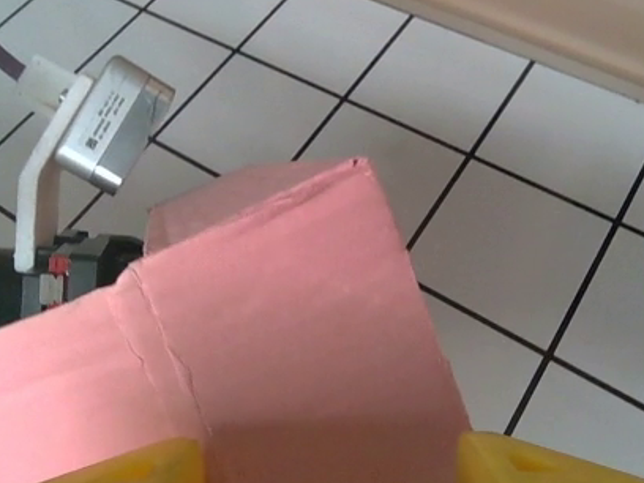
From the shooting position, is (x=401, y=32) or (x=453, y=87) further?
(x=401, y=32)

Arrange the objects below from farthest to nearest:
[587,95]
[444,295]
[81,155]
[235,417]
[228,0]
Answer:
[228,0], [587,95], [444,295], [81,155], [235,417]

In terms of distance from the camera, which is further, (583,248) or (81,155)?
(583,248)

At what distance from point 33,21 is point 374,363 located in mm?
531

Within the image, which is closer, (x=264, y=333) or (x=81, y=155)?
(x=264, y=333)

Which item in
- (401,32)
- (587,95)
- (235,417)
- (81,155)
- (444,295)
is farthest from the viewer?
(401,32)

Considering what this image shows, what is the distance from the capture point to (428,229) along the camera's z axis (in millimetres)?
391

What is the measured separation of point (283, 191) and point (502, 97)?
37.7cm

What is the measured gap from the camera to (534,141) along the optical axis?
417mm

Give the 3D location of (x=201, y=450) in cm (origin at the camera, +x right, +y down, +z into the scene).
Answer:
(-1.8, 3.2, 9.5)

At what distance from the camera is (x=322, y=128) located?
0.437 meters

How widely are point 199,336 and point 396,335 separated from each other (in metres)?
0.031

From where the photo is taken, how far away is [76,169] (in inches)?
7.93

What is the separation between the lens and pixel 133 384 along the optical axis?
94mm

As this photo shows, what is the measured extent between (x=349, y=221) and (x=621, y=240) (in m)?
0.330

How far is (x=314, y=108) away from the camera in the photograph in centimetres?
44.7

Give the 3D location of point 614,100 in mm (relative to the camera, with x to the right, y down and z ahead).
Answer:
(201, -97, 428)

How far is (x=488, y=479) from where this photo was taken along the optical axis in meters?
0.077

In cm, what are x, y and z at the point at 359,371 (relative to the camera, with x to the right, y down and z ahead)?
(0.6, 2.1, 9.9)

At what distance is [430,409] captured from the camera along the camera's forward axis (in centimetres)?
10.3

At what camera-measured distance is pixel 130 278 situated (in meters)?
0.091

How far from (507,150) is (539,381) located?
15.6 centimetres

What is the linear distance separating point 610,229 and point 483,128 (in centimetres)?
10.5
